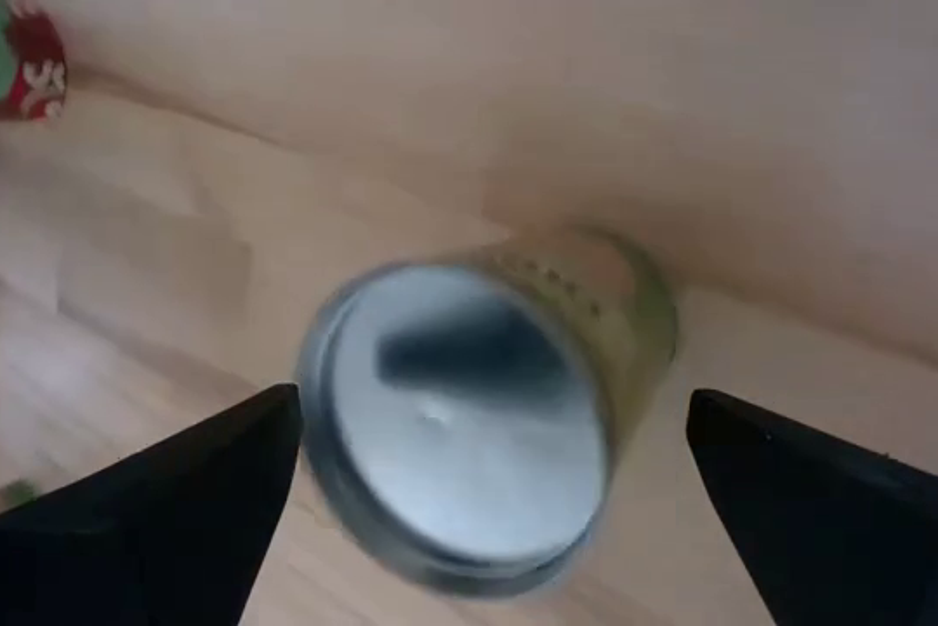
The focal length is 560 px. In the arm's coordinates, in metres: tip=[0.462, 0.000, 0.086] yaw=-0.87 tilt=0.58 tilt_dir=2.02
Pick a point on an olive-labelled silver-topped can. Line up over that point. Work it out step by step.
Olive-labelled silver-topped can: pixel (485, 357)
Going straight down, the gripper lands at: (509, 416)
Gap right in the picture ≈ -0.005 m
Gap up in the picture ≈ 0.012 m
Picture right, in the arm's axes = (cos(yaw), sin(yaw)) = (cos(-0.87), sin(-0.87)) = (0.645, -0.764)
Picture up, in the arm's axes = (-sin(yaw), cos(yaw)) = (0.764, 0.645)
Move = gap right × picture right + gap up × picture up = -0.005 × (0.645, -0.764) + 0.012 × (0.764, 0.645) = (0.006, 0.012) m
Goal = tip + move = (0.462, 0.000) + (0.006, 0.012) = (0.468, 0.012) m
Distance to move = √(0.006² + 0.012²) = 0.013 m
Lined up already (within 0.02 m)? 0.013 < 0.02, so yes
